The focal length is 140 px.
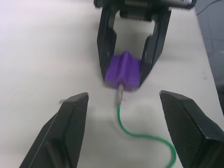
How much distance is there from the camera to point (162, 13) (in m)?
0.120

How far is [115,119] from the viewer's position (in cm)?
12.1

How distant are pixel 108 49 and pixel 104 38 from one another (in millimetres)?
10

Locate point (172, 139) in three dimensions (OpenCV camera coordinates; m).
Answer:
(0.035, 0.032, 0.079)

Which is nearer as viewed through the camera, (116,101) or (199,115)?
(199,115)

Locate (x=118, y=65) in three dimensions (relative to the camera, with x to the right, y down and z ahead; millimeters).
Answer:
(6, -16, 128)

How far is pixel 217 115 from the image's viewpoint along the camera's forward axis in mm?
128

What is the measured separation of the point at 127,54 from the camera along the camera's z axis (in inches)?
5.07

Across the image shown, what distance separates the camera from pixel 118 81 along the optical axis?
122mm

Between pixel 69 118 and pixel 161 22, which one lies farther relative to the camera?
pixel 161 22

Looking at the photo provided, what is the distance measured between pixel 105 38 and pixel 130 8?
37mm

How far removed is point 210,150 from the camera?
0.183ft

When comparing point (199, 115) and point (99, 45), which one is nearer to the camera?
point (199, 115)

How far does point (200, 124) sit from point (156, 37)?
8.4cm

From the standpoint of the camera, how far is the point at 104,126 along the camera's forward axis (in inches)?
4.58

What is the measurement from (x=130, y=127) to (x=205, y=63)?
0.112 metres

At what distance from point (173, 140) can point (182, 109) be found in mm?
21

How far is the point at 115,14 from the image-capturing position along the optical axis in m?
0.131

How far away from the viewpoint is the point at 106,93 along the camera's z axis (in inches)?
5.26

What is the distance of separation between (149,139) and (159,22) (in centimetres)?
10.0

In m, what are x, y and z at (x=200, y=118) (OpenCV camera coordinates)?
(0.040, 0.016, 0.062)
